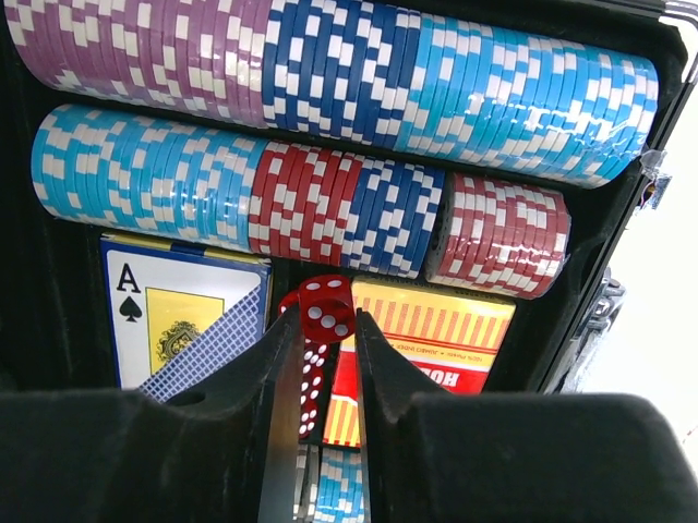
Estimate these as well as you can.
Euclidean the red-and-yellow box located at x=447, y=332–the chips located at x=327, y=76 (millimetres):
108
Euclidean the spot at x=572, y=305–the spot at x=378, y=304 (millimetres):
70
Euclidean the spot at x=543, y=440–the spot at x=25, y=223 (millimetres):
167
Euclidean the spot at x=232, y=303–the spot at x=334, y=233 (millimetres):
61
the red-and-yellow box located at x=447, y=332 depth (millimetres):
173
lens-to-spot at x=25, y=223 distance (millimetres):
141
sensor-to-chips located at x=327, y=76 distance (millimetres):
113
